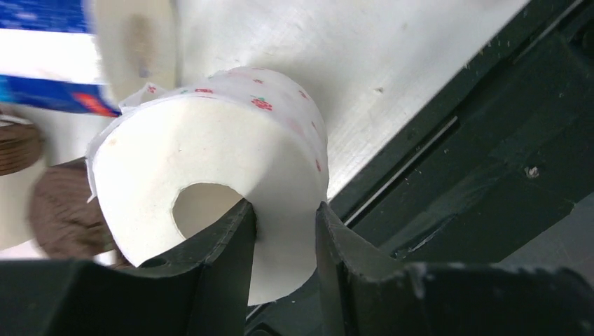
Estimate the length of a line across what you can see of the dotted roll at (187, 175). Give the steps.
Physical span ≈ 10.5 cm
Endpoints: (87, 160), (325, 197)
Span in the image = √((325 - 87)² + (197 - 160)²) = 241 px
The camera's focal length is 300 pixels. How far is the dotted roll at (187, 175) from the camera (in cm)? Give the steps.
Distance = focal length × physical span / span in the image = 300 × 10.5 / 241 = 13.1 cm
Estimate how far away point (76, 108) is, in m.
0.208
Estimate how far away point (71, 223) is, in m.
0.214
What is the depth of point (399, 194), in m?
0.289
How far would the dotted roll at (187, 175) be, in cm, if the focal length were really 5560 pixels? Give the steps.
Distance = focal length × physical span / span in the image = 5560 × 10.5 / 241 = 242.2 cm
